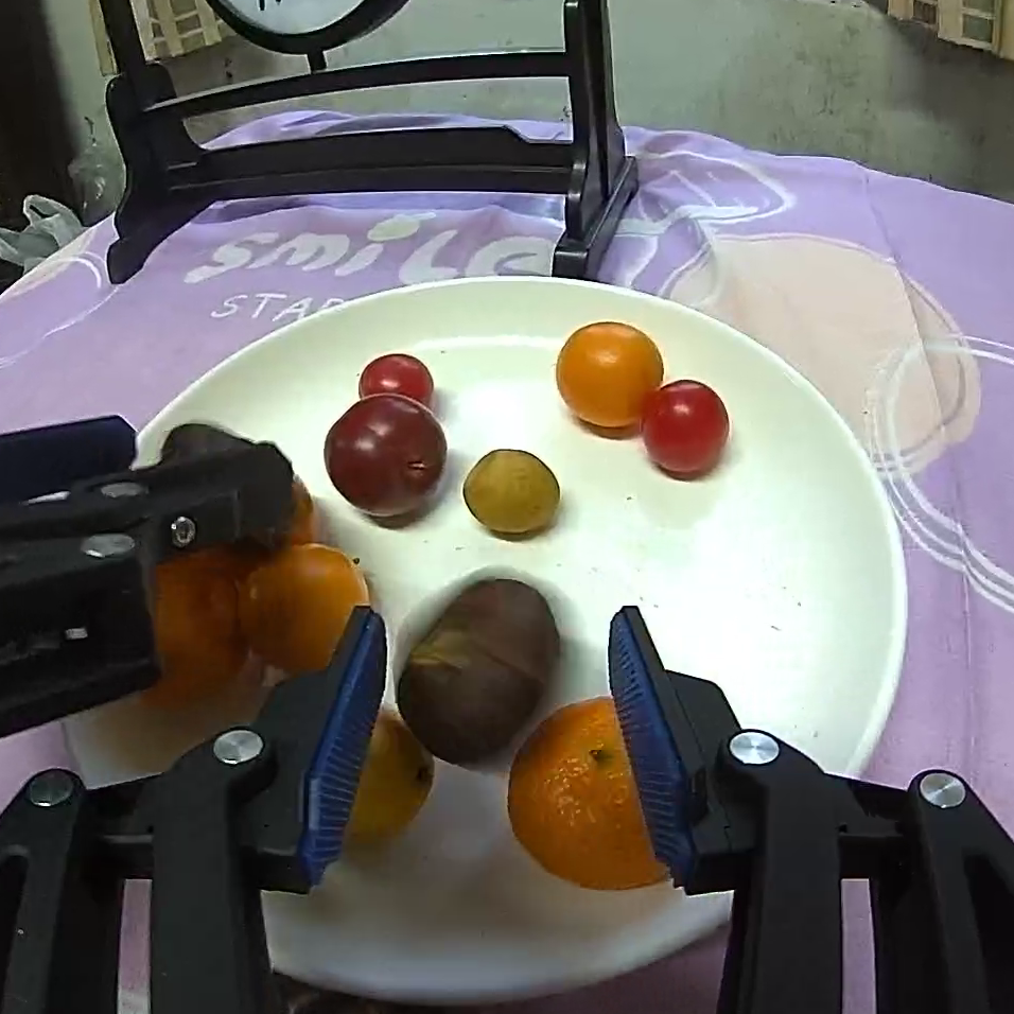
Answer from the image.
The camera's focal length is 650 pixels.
Would lifting the white oval plate near x=763, y=571 straight up in the picture leave it on the left side of the image? No.
Suppose someone stood far beyond both objects, looking straight back toward the camera. Which would be nearer to them, the orange fruit near x=575, y=810 or the red tomato near x=686, y=427? The red tomato.
